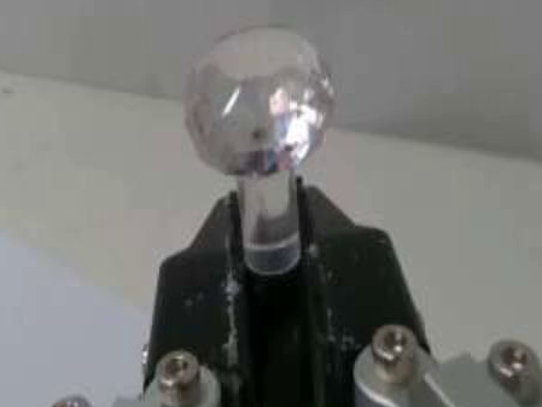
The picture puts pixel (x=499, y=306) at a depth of 30.6 centimetres.
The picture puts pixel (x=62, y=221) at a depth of 35.5 centimetres.
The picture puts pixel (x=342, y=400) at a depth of 9.0 centimetres.
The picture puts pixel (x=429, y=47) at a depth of 39.0 centimetres.
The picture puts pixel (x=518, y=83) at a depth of 38.1 centimetres.
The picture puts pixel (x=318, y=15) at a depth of 40.6 centimetres.
